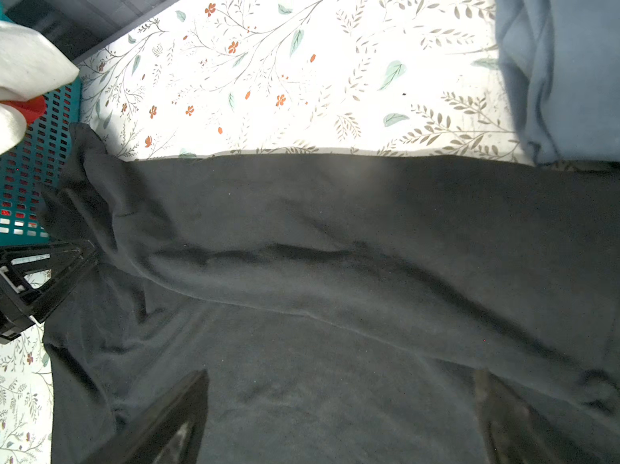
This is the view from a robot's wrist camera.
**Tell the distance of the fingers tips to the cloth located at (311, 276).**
13.0 cm

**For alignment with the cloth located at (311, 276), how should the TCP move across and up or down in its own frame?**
2.2 cm to the left / 4.2 cm down

